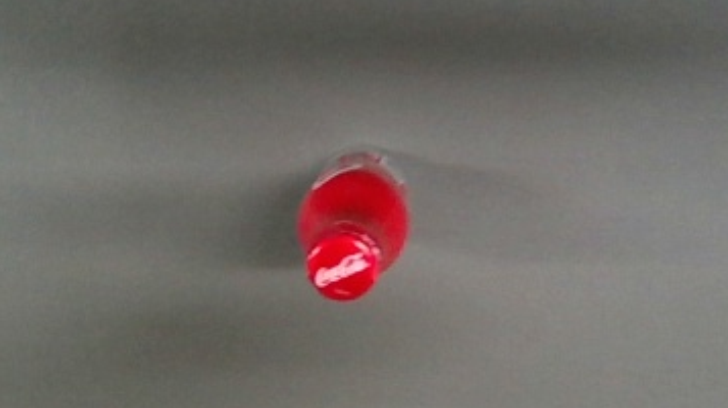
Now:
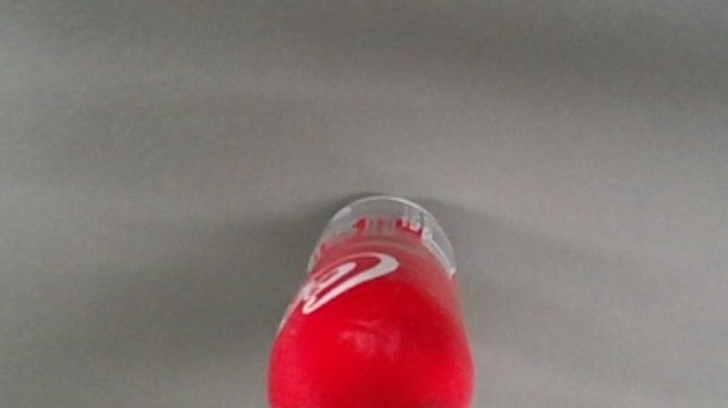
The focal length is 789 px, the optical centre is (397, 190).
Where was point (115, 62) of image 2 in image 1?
[168, 82]
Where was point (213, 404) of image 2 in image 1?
[256, 308]
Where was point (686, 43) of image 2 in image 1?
[541, 27]
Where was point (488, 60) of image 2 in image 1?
[412, 53]
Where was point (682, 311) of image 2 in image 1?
[565, 206]
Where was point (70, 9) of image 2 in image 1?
[135, 51]
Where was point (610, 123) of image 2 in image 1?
[498, 85]
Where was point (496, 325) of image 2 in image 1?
[441, 230]
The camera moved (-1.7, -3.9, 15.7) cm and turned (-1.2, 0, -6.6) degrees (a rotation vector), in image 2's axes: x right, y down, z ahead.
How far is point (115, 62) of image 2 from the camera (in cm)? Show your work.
Same point in image 1: (168, 82)
Lens distortion: small
Without the rotation = (168, 82) rotated by (1.2, 0, 6.6) degrees = (182, 39)
Parallax in x = 182 - 115 = 67 px
Pixels from centre = 182 - 397 = -215 px
Depth = (focal length × move right - pixels from centre × move ahead) / parallax = (789 × (-1.7) - (-215) × 15.7) / 67 = (-1341.3 - (-3375.5)) / 67 = 2034.2 / 67 = 30.4 cm
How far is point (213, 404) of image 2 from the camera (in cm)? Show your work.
Same point in image 1: (256, 308)
Lens distortion: small
Without the rotation = (256, 308) rotated by (1.2, 0, 6.6) degrees = (245, 274)
Parallax in y = 274 - 404 = -130 px
Pixels from centre = 274 - 190 = 84 px
Depth = (focal length × move down - pixels from centre × move ahead) / parallax = (789 × (-3.9) - 84 × 15.7) / (-130) = (-3077.1 - 1318.8) / (-130) = -4395.9 / (-130) = 33.8 cm
